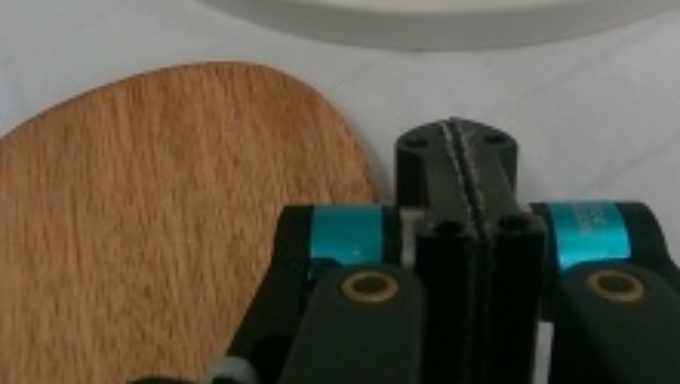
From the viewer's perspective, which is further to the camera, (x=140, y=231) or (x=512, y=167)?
(x=140, y=231)

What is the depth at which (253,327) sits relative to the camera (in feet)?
0.240

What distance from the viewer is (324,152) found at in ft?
0.372

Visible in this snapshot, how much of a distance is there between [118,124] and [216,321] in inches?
1.74

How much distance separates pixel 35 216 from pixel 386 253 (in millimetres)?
69

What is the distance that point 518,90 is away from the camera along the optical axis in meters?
0.115

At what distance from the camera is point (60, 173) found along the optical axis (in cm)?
12.0

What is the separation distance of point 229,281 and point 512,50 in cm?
6.3

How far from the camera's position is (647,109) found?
4.33 inches

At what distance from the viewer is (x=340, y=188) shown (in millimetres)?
106

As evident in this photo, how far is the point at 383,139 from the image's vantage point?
116 mm

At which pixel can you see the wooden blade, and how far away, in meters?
(130,250), 0.113 meters

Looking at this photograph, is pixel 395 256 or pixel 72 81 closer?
pixel 395 256

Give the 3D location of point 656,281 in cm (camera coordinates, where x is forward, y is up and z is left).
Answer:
(6.6, -0.9, -3.2)

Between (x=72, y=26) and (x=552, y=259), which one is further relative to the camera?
(x=72, y=26)

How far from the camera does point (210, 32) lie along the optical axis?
129 millimetres

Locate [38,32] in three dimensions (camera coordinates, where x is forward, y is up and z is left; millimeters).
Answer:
(136, 32, 60)

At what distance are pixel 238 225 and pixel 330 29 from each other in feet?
0.128
